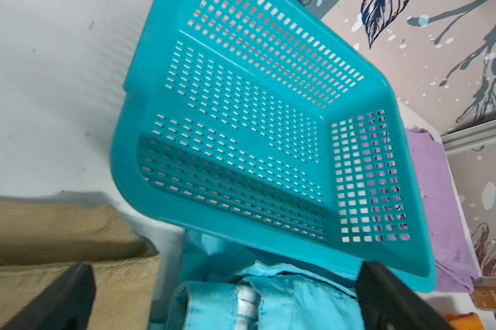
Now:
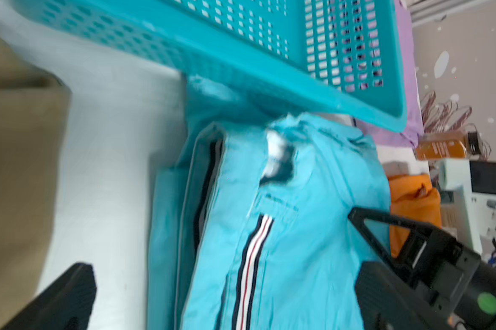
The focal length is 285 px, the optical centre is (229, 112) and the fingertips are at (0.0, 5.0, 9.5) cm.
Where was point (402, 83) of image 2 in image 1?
[428, 239]
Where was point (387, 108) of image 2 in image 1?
[414, 266]
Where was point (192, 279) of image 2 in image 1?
out of view
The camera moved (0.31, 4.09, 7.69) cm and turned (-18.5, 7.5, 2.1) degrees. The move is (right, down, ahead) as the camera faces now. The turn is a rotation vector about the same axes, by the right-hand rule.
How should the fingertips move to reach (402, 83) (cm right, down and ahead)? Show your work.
In image 1: (428, 239)
Lens distortion: small, but non-square pixels can throw off triangulation
Estimated depth ≈ 26.8 cm
Right of the camera ≈ 16.4 cm
Down from the camera ≈ -2.5 cm
Offset = (right, down, depth) - fingertips = (16.4, -2.5, 26.8) - (0.0, 5.0, 9.5) = (16.4, -7.5, 17.3) cm
Between the fingers? no
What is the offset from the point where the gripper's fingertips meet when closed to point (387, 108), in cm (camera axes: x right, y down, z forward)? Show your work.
In image 1: (414, 266)
Lens distortion: small, but non-square pixels can throw off triangulation
Estimated depth ≈ 26.5 cm
Right of the camera = (x - centre x) · depth / focal length = (387 - 229) · 26.5 / 285 = 14.7 cm
Down from the camera = (y - centre y) · depth / focal length = (108 - 112) · 26.5 / 285 = -0.4 cm
Offset = (right, down, depth) - fingertips = (14.7, -0.4, 26.5) - (0.0, 5.0, 9.5) = (14.7, -5.4, 17.0) cm
Between the fingers? no
